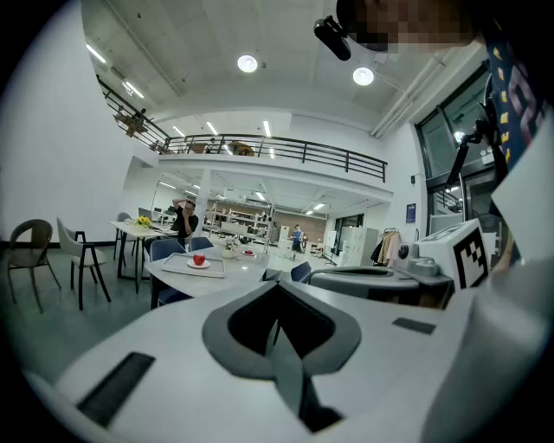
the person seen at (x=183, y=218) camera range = 1.96 m
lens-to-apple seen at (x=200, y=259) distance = 0.76 m
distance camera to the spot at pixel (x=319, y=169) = 3.20 m
